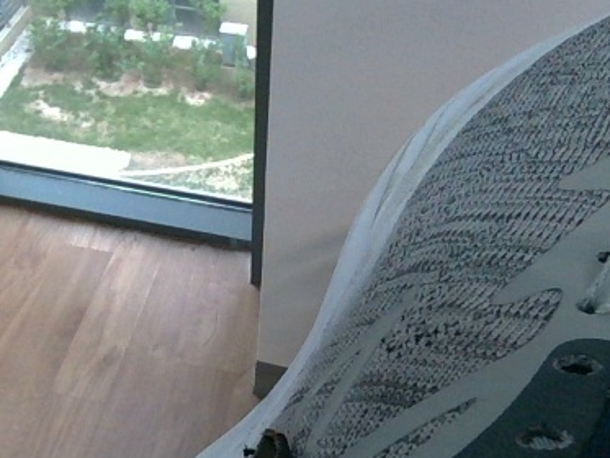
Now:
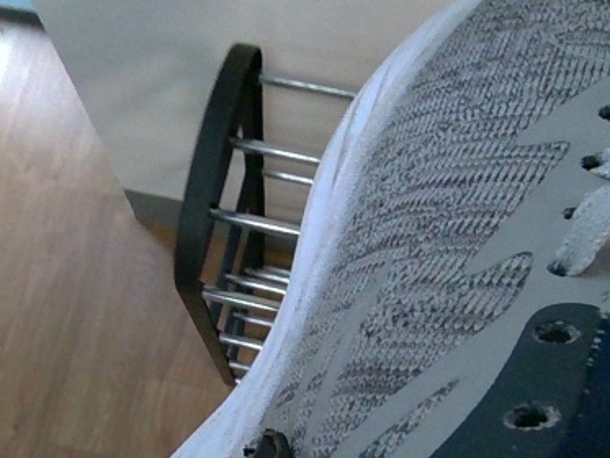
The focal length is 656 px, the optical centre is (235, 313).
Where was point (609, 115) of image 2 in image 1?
moved
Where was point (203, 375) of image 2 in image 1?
out of view
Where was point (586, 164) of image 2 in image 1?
moved
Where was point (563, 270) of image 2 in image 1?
moved
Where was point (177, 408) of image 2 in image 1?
out of view
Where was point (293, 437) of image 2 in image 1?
on the gripper
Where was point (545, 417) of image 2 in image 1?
on the gripper
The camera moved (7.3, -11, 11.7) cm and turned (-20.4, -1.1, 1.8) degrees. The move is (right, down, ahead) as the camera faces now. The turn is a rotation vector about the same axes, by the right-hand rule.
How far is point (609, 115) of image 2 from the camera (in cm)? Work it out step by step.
Match in image 1: it moved, so can't triangulate
Depth by eye ≈ 10.5 cm
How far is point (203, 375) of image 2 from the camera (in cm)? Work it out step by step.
Match in image 1: out of view, so can't triangulate
Depth by eye ≈ 87.6 cm
